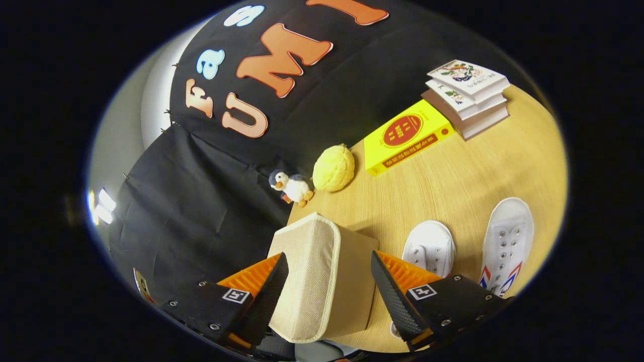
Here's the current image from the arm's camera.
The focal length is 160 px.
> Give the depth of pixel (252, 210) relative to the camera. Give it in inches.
approx. 41.7 in
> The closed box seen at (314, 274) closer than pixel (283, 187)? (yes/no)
yes
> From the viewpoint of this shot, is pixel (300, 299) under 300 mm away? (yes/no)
yes
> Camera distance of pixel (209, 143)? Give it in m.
approx. 1.005 m
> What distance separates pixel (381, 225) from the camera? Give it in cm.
approx. 35.6 cm
